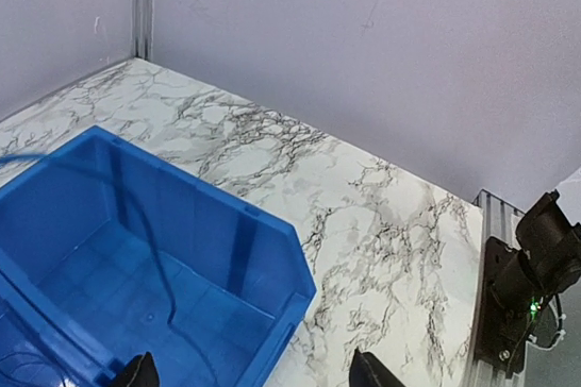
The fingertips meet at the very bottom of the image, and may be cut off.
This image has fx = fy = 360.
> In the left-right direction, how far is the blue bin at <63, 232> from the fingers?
It's 17.8 centimetres left.
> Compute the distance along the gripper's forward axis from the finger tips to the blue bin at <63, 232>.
19.8 centimetres in the pointing direction.
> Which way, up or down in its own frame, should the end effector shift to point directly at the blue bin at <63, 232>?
The gripper should go down.
